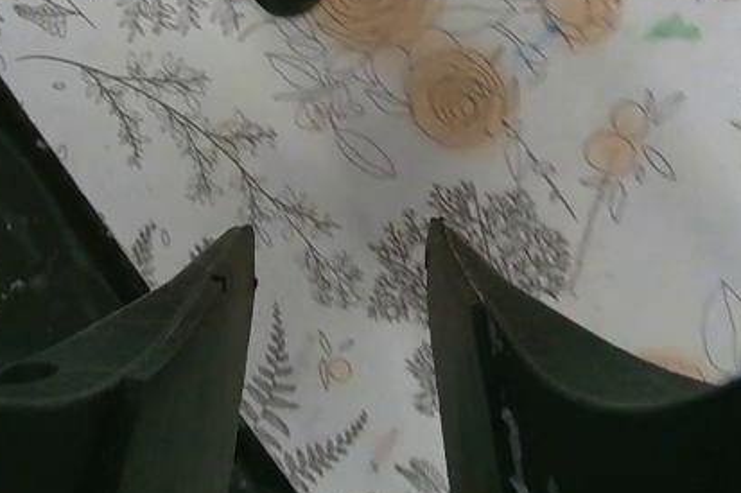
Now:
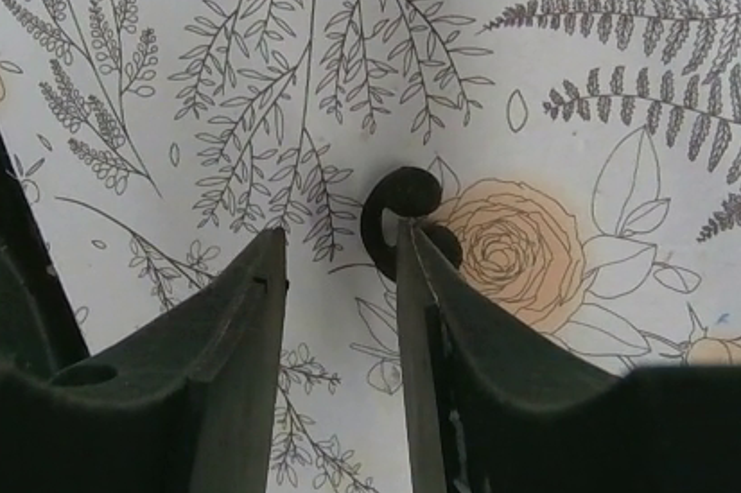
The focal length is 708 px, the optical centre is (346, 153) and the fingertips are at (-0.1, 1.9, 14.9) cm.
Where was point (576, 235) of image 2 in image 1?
out of view
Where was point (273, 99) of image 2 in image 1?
out of view
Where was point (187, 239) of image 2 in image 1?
[123, 54]
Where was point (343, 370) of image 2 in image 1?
[275, 123]
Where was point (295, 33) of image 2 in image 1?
out of view
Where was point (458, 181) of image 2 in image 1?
out of view
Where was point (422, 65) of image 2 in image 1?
out of view
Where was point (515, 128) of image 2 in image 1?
out of view
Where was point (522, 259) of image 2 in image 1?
out of view
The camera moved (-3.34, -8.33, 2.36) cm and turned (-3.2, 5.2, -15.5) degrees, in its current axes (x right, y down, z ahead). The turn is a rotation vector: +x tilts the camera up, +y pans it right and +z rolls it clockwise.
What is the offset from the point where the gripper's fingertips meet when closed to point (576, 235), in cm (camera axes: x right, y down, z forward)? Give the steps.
Match in image 1: out of view, so can't triangulate
Depth ≈ 16.2 cm
Right of the camera = (x - centre x) · depth / focal length = (576 - 346) · 16.2 / 708 = 5.3 cm
Down from the camera = (y - centre y) · depth / focal length = (235 - 153) · 16.2 / 708 = 1.9 cm
From the fingertips = (right, down, depth) - fingertips = (5.3, 1.9, 16.2) - (-0.1, 1.9, 14.9) = (5.4, 0.0, 1.3) cm
Between the fingers? no
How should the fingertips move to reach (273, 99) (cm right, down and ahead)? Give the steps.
Match in image 1: out of view, so can't triangulate
Depth ≈ 17.1 cm
Right of the camera = (x - centre x) · depth / focal length = (273 - 346) · 17.1 / 708 = -1.8 cm
Down from the camera = (y - centre y) · depth / focal length = (99 - 153) · 17.1 / 708 = -1.3 cm
From the fingertips = (right, down, depth) - fingertips = (-1.8, -1.3, 17.1) - (-0.1, 1.9, 14.9) = (-1.7, -3.2, 2.2) cm
Between the fingers? no
